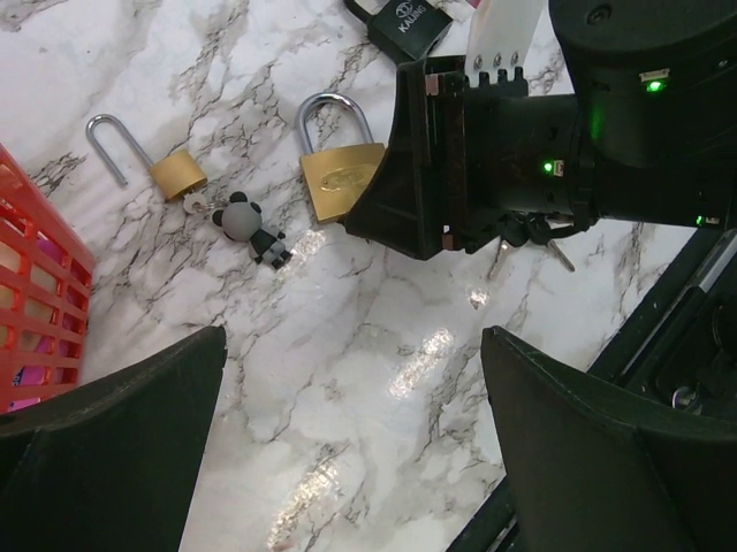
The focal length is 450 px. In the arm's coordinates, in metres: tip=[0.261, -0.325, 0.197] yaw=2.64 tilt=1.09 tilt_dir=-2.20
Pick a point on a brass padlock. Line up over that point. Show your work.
Brass padlock: pixel (339, 173)
Going straight down, the gripper lands at: (303, 357)
Offset right in the picture ≈ 0.020 m
Offset up in the picture ≈ 0.132 m
Picture right, in the arm's axes = (cos(yaw), sin(yaw)) = (cos(2.64), sin(2.64)) = (-0.877, 0.481)
Picture up, in the arm's axes = (-sin(yaw), cos(yaw)) = (-0.481, -0.877)
Move = offset right · picture right + offset up · picture up = 0.020 · (-0.877, 0.481) + 0.132 · (-0.481, -0.877) = (-0.081, -0.106) m
Goal = tip + move = (0.261, -0.325) + (-0.081, -0.106) = (0.180, -0.431) m
Distance to move = √((-0.081)² + (-0.106)²) = 0.133 m
Lined up already (within 0.02 m)? 0.133 ≥ 0.02, so no
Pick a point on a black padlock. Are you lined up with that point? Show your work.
Black padlock: pixel (408, 28)
Going straight down, the gripper lands at: (303, 357)
Offset right in the picture ≈ 0.072 m
Offset up in the picture ≈ 0.254 m
Picture right, in the arm's axes = (cos(yaw), sin(yaw)) = (cos(2.64), sin(2.64)) = (-0.877, 0.481)
Picture up, in the arm's axes = (-sin(yaw), cos(yaw)) = (-0.481, -0.877)
Move = offset right · picture right + offset up · picture up = 0.072 · (-0.877, 0.481) + 0.254 · (-0.481, -0.877) = (-0.185, -0.188) m
Goal = tip + move = (0.261, -0.325) + (-0.185, -0.188) = (0.076, -0.513) m
Distance to move = √((-0.185)² + (-0.188)²) = 0.264 m
Lined up (within 0.02 m)? 0.264 ≥ 0.02, so no
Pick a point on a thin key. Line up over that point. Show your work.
Thin key: pixel (551, 246)
Going straight down, the gripper lands at: (303, 357)
Offset right in the picture ≈ 0.206 m
Offset up in the picture ≈ 0.092 m
Picture right, in the arm's axes = (cos(yaw), sin(yaw)) = (cos(2.64), sin(2.64)) = (-0.877, 0.481)
Picture up, in the arm's axes = (-sin(yaw), cos(yaw)) = (-0.481, -0.877)
Move = offset right · picture right + offset up · picture up = 0.206 · (-0.877, 0.481) + 0.092 · (-0.481, -0.877) = (-0.225, 0.018) m
Goal = tip + move = (0.261, -0.325) + (-0.225, 0.018) = (0.036, -0.307) m
Distance to move = √((-0.225)² + 0.018²) = 0.226 m
Lined up already (within 0.02 m)? 0.226 ≥ 0.02, so no
